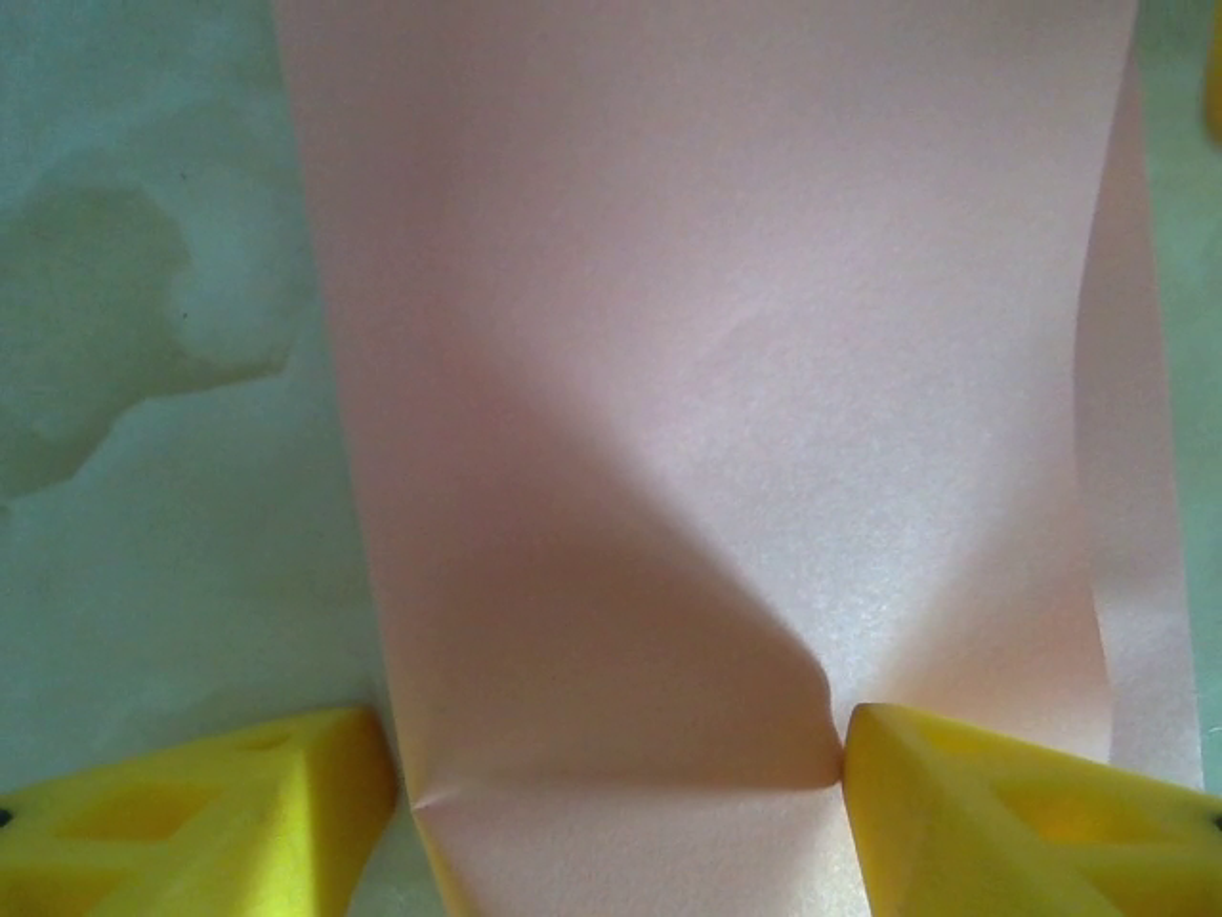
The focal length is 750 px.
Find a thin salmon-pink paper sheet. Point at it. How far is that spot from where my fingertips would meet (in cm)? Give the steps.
Where the fingertips would meet: at (605, 739), depth ≈ 9.4 cm
Thin salmon-pink paper sheet: at (722, 390), depth ≈ 8.8 cm
Ahead = object depth - fingertip depth = 8.8 - 9.4 = -0.6 cm
Right of the fingertips ≈ 1.4 cm
Down from the fingertips ≈ -4.3 cm
Straight-line distance = √(ahead² + right² + down²) = √((-0.6)² + 1.4² + (-4.3)²) = 4.6 cm
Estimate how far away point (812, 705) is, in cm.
9.5
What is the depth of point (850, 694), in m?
0.10
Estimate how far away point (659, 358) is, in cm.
8.6
